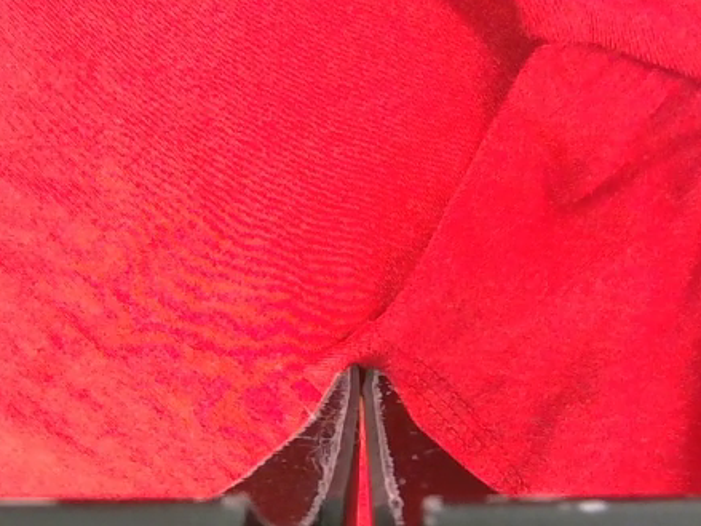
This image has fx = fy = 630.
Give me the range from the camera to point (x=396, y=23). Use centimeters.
Its depth is about 13.3 centimeters.

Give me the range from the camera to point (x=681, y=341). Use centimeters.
Its depth is about 14.9 centimeters.

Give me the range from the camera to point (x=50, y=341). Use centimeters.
Its depth is about 15.7 centimeters.

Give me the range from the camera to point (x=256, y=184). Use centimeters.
Its depth is about 14.4 centimeters.

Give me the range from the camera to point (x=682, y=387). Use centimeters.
Its depth is about 15.2 centimeters.

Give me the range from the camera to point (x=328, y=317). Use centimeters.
Its depth is about 15.2 centimeters.

